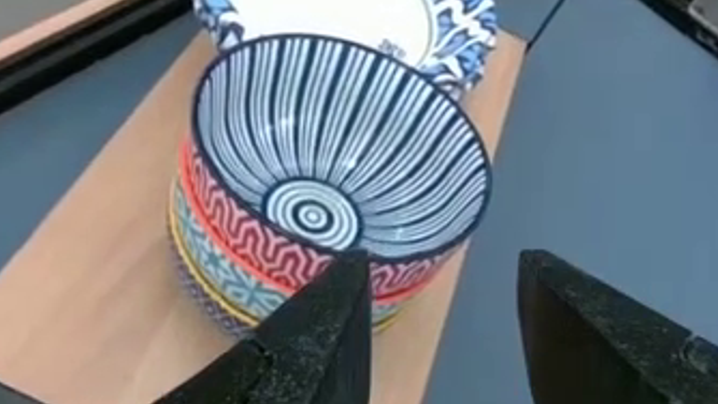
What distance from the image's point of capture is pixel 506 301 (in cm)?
45.8

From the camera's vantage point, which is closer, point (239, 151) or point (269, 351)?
point (269, 351)

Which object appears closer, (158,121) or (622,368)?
(622,368)

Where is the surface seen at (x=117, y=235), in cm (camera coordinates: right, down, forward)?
(-11.5, 1.5, 33.7)

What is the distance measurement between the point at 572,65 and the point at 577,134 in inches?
3.34

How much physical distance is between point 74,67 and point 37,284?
0.163 meters

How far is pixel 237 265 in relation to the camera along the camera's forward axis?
254 millimetres

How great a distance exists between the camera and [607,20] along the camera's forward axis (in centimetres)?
68.8

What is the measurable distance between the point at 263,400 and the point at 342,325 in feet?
0.058

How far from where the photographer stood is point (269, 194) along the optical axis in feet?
0.986

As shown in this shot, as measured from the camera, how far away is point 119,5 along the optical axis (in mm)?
443

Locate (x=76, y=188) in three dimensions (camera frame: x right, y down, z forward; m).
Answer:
(-0.137, -0.007, 0.343)

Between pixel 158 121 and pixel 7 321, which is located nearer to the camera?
pixel 7 321

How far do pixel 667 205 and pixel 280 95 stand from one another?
0.398m

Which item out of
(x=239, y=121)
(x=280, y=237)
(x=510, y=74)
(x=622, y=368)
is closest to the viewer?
(x=622, y=368)

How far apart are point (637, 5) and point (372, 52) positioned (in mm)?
536

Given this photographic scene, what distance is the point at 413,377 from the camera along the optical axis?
0.350 m

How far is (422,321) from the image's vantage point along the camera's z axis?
37.0 centimetres

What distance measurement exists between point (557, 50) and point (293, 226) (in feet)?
1.378

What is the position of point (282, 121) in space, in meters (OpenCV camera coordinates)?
(-0.033, -0.035, 0.303)

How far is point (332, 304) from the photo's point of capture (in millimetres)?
86

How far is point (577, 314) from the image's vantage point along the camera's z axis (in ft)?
0.268

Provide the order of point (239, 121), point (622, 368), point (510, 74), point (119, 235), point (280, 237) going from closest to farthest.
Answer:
point (622, 368) → point (280, 237) → point (239, 121) → point (119, 235) → point (510, 74)
